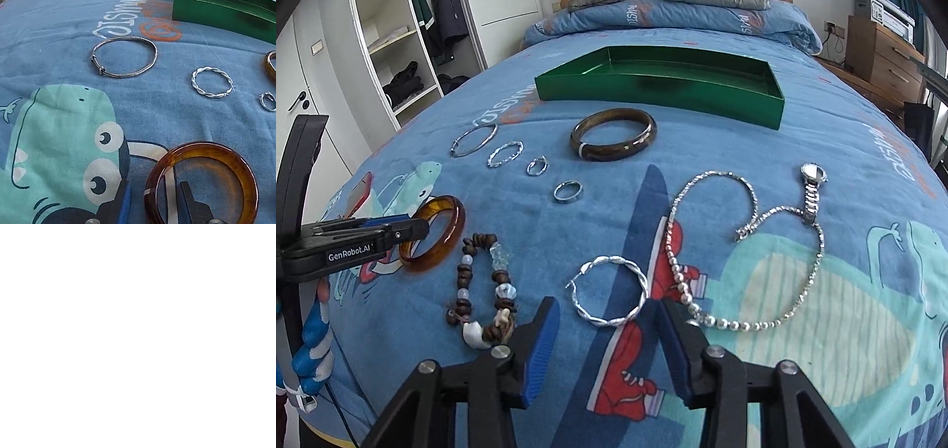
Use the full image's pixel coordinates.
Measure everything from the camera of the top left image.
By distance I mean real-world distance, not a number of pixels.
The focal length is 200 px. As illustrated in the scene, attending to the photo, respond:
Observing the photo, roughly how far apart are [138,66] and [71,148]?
100 millimetres

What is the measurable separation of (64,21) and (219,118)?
0.267 metres

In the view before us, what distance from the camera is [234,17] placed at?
221 millimetres

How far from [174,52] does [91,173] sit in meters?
0.146

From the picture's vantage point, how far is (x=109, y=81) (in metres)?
0.175

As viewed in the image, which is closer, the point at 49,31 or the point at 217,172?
the point at 217,172

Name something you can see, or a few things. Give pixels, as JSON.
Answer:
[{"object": "amber bangle", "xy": [202, 192]}, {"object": "plain silver bangle", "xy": [124, 57]}]

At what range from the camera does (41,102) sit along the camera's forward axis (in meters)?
0.165

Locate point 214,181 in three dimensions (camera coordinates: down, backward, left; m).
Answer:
(0.046, -0.119, -0.052)

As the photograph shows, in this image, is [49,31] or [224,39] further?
[49,31]

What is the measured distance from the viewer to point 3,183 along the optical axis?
0.398 feet

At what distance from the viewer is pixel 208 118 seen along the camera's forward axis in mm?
147

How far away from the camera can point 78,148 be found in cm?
13.6

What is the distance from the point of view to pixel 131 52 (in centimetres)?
20.2

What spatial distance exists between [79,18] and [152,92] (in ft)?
0.647

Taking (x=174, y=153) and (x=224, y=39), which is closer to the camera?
(x=174, y=153)

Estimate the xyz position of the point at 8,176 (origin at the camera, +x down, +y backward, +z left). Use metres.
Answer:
(0.047, -0.125, 0.105)

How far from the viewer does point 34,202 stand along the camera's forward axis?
11.4cm
